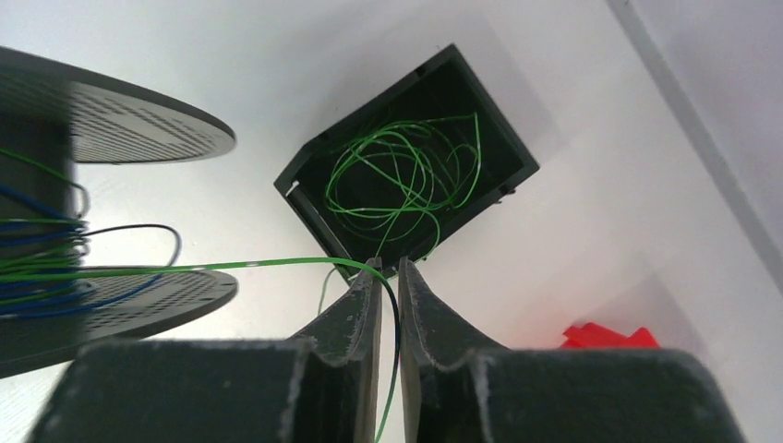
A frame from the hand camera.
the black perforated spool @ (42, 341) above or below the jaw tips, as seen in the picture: Below.
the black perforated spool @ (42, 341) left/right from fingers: 8.4 cm to the left.
